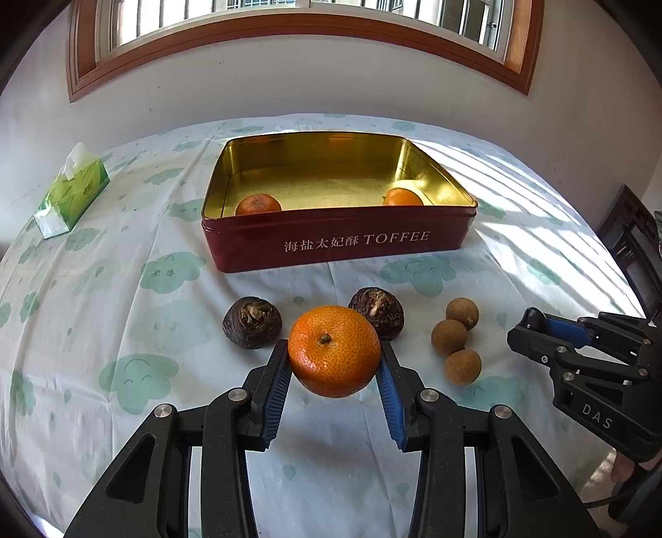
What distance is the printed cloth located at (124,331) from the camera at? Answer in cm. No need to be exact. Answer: 14 centimeters
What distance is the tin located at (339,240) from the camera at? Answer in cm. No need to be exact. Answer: 19 centimeters
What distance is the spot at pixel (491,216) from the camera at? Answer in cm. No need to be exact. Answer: 29 centimeters
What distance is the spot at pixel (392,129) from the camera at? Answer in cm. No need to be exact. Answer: 47 centimeters
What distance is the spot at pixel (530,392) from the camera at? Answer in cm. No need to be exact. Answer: 14 centimeters
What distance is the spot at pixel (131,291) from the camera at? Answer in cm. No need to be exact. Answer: 17 centimeters
